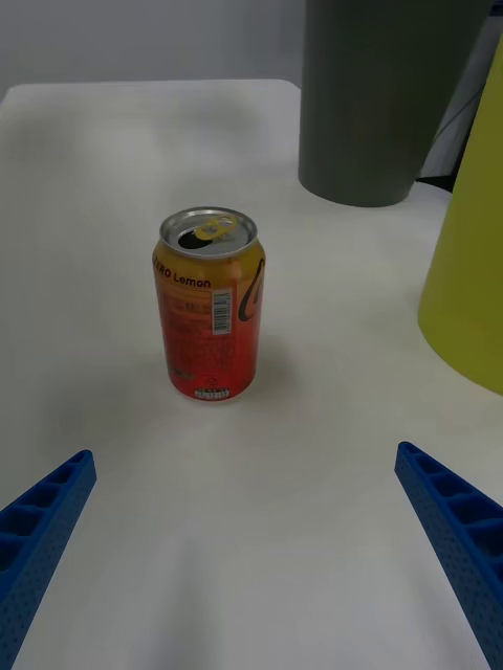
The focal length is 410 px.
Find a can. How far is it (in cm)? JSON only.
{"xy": [210, 305], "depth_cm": 22.7}
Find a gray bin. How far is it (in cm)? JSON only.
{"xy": [383, 99], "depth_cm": 43.4}
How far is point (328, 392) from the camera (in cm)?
30.8
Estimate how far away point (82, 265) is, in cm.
39.9
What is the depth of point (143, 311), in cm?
35.9
